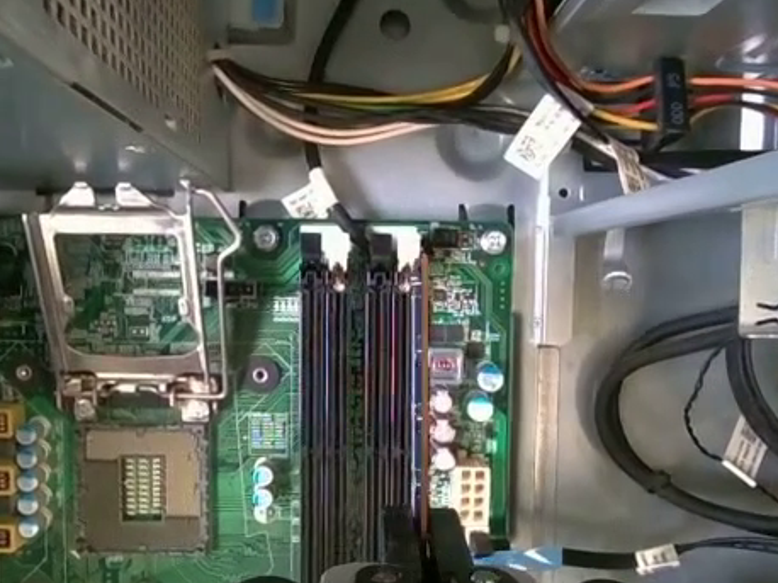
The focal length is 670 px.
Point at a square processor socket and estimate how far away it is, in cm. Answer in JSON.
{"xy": [141, 475], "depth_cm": 21.6}
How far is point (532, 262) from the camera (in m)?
0.225
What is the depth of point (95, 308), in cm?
21.2
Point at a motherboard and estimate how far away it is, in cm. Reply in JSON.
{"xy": [46, 486], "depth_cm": 21.5}
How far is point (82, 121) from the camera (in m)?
0.117
